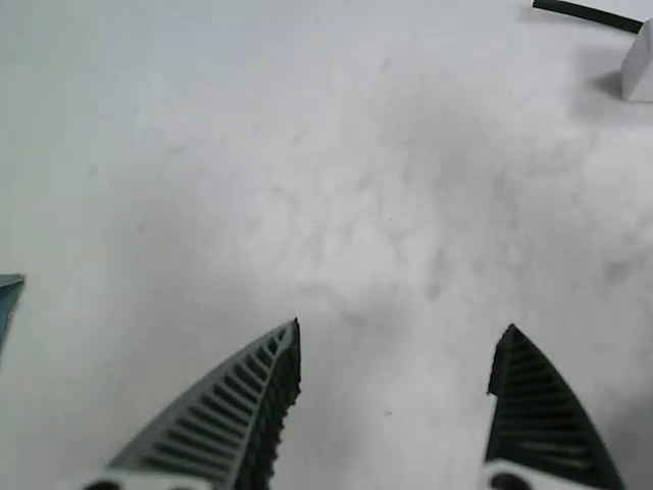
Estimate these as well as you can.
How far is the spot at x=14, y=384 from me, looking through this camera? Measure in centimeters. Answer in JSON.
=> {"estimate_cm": 16.3}
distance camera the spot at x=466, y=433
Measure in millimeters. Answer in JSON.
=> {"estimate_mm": 142}
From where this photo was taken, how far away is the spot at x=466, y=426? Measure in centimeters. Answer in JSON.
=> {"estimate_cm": 14.2}
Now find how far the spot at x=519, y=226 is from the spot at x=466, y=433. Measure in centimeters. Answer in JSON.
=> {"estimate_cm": 7.1}
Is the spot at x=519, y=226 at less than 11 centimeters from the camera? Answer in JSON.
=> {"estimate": false}
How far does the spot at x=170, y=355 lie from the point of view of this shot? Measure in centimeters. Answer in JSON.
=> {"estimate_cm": 16.0}
